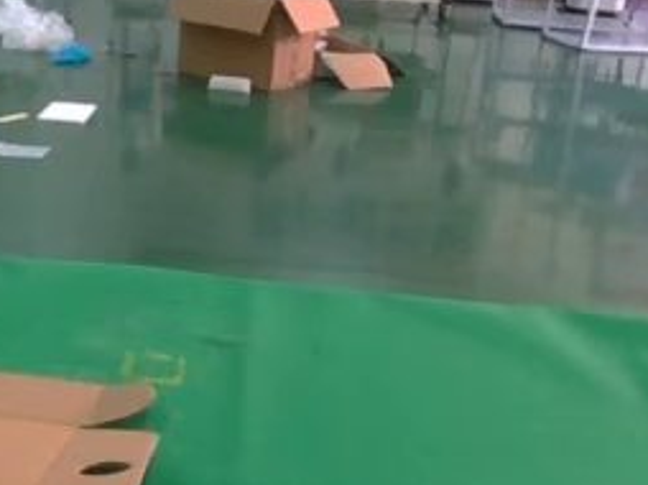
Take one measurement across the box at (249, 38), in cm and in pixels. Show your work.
True size ≈ 56.9 cm
Endpoints: (180, 32), (315, 44)
Size in the image = √((315 - 180)² + (44 - 32)²) = 136 px
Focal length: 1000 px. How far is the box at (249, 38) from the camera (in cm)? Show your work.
Distance from the camera = focal length · true size / size in the image = 1000 · 56.9 / 136 = 418.4 cm
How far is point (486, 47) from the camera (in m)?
4.92
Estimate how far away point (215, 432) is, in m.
0.57
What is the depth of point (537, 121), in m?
3.93
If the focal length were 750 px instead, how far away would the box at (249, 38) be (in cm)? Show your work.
Distance from the camera = focal length · true size / size in the image = 750 · 56.9 / 136 = 313.8 cm
